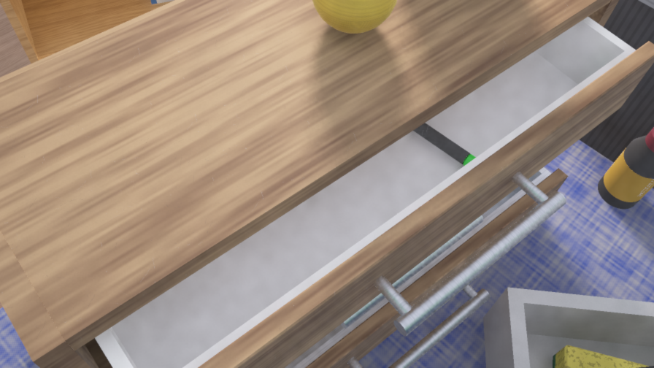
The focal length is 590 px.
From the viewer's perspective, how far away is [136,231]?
0.306 meters

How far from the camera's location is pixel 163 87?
0.360 metres

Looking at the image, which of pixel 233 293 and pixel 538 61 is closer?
pixel 233 293

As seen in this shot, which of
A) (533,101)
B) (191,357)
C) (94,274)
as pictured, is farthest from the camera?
(533,101)

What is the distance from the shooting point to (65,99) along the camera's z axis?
350mm

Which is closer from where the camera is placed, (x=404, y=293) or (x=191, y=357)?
(x=191, y=357)

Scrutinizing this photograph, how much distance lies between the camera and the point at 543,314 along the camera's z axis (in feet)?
1.712

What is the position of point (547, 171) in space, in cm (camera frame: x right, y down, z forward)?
(21.9, -1.3, 58.7)

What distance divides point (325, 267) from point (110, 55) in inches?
7.49

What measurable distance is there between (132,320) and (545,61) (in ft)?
1.275

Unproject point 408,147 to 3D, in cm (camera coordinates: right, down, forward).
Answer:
(6.2, -2.8, 44.8)

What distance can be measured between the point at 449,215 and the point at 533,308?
0.689ft

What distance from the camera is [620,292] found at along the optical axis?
0.598 m

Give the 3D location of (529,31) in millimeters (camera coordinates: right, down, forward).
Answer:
(140, -105, 406)

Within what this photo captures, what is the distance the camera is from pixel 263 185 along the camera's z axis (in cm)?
32.6

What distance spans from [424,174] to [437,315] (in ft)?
0.643

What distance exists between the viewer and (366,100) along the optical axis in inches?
14.33

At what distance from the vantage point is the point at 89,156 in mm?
329

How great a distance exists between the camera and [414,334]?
561 mm

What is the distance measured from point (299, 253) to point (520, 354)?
0.216m

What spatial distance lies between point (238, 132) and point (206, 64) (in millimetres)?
58

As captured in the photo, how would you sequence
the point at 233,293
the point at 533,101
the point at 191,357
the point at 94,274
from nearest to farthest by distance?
the point at 94,274 < the point at 191,357 < the point at 233,293 < the point at 533,101
